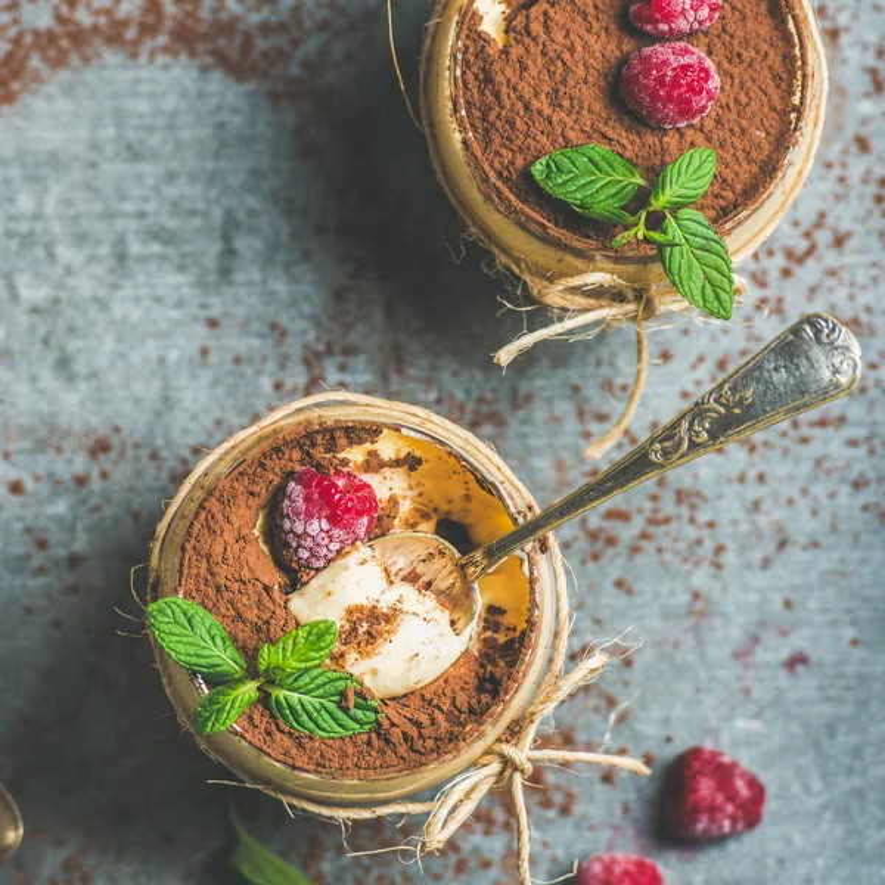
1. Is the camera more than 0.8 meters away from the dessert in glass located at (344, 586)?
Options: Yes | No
No
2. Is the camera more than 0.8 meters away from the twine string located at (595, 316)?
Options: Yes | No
No
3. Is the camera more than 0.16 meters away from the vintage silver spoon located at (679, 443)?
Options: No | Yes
Yes
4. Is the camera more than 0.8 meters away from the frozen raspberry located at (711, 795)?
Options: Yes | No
No
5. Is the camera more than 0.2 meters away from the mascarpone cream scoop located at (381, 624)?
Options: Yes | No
Yes
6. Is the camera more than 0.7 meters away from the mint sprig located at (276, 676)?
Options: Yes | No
No
